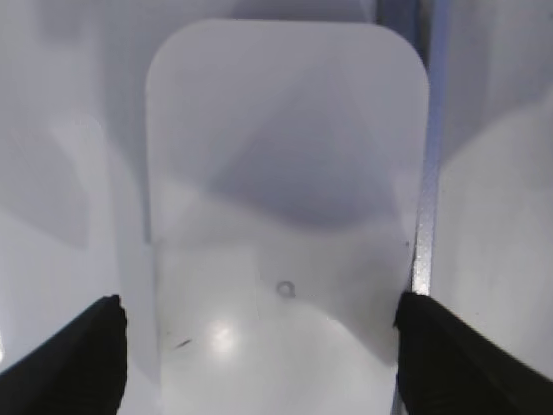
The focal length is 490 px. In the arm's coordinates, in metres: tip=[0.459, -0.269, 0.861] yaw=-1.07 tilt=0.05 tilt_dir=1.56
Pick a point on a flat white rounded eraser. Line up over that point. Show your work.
Flat white rounded eraser: pixel (284, 251)
Where the gripper would land: (260, 318)
Error right in the image: about 0.006 m
Error up in the image: about 0.019 m
Image right, in the arm's axes = (cos(yaw), sin(yaw)) = (cos(-1.07), sin(-1.07)) = (0.480, -0.877)
Image up, in the arm's axes = (-sin(yaw), cos(yaw)) = (0.877, 0.480)
Move = error right * image right + error up * image up = 0.006 * (0.480, -0.877) + 0.019 * (0.877, 0.480) = (0.020, 0.004) m
New position = tip + move = (0.459, -0.269) + (0.020, 0.004) = (0.479, -0.265) m
Length of the move = sqrt(0.020^2 + 0.004^2) = 0.02040 m
Lined up before the move (within 0.02 m)? 0.02040 >= 0.02, so no
